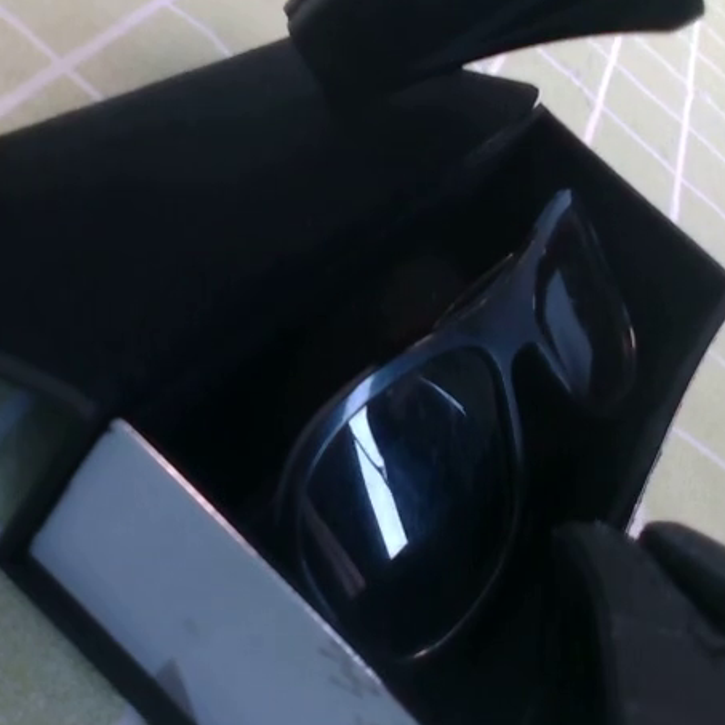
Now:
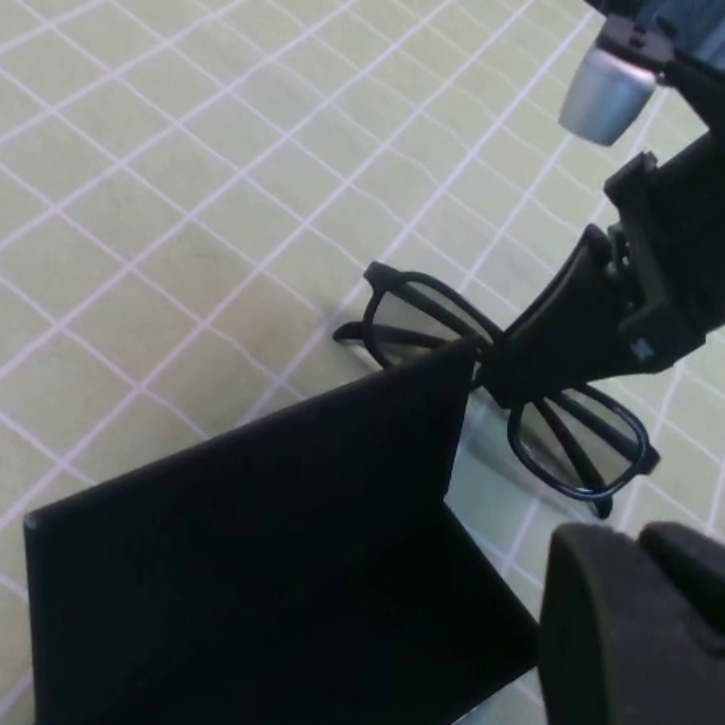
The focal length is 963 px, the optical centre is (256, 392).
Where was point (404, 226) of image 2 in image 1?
out of view
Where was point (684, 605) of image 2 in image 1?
on the gripper
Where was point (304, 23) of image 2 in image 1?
out of view
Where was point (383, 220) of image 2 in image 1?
out of view
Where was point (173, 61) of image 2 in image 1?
out of view
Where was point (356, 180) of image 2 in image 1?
out of view
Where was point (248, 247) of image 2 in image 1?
out of view
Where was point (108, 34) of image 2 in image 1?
out of view
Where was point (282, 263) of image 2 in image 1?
out of view
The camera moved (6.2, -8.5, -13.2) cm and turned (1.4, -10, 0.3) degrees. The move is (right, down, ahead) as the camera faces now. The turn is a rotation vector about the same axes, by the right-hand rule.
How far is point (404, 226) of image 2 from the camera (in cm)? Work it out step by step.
Same point in image 1: out of view, so can't triangulate
Estimated depth ~ 48.3 cm
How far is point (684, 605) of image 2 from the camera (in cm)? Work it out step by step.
Same point in image 1: it moves with the camera, so can't triangulate
Estimated depth ~ 8.1 cm
